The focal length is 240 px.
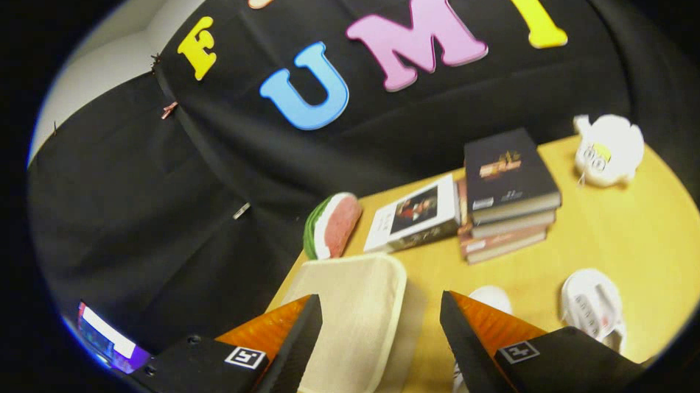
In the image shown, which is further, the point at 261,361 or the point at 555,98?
the point at 555,98

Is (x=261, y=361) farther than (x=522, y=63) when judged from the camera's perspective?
No

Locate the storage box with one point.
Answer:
[353,322]

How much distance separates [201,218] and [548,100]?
57.50 inches

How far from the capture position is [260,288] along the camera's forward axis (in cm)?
103.8

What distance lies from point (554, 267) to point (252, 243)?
3.845ft

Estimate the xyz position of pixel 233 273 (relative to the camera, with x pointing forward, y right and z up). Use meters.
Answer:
(0.983, -0.551, -0.401)

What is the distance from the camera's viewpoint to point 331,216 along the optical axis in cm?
69.4

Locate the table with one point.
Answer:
(640, 234)

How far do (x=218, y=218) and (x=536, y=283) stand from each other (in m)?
1.199

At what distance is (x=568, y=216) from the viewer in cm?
33.0

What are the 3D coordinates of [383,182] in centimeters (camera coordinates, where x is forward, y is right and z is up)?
(92.4, 12.8, 6.4)

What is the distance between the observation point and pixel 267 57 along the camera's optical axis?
704 mm

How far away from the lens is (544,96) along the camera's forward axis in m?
0.504

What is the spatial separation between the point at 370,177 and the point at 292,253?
2.089 feet

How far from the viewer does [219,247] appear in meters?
0.988

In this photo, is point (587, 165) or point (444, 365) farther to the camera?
point (587, 165)

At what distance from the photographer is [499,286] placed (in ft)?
1.106

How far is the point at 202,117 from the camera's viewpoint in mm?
944
